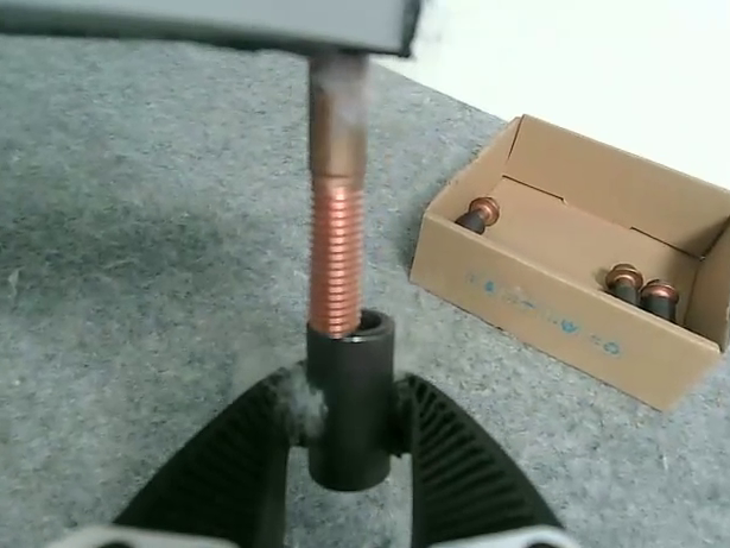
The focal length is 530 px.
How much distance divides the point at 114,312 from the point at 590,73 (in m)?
0.37

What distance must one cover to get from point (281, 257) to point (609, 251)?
214mm

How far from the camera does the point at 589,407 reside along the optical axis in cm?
26.2

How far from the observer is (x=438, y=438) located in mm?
101

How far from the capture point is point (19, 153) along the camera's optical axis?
353 mm

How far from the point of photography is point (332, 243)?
3.86 inches

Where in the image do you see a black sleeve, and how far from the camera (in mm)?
[351, 395], 103 mm

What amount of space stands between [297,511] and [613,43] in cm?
38.2

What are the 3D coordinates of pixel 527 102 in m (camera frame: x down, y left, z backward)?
(-0.146, -0.138, -0.454)

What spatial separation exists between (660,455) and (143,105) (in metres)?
0.41

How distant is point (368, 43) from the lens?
0.08m

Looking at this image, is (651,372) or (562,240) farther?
(562,240)

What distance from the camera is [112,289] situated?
11.01 inches

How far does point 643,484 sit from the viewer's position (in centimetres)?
23.5

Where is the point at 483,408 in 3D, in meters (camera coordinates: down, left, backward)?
(0.064, -0.057, -0.254)

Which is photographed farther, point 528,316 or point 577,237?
point 577,237

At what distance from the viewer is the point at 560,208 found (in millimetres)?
381

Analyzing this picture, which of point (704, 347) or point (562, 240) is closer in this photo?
point (704, 347)
